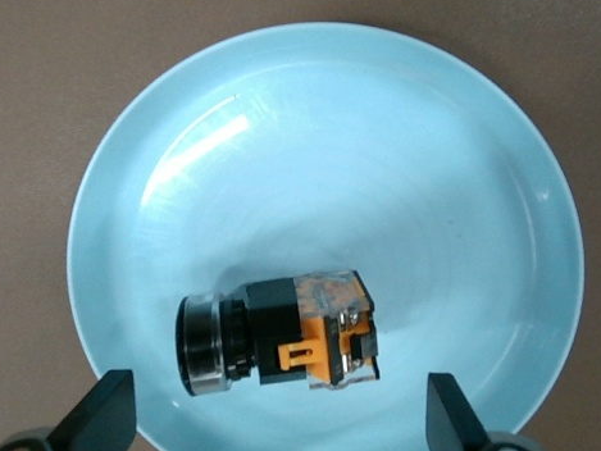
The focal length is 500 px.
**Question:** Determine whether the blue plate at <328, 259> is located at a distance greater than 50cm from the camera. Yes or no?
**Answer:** No.

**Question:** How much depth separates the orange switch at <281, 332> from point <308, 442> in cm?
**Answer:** 5.0

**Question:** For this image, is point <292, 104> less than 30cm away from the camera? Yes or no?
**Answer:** Yes.

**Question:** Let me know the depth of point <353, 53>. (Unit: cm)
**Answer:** 16.3

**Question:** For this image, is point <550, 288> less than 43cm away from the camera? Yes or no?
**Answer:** Yes.

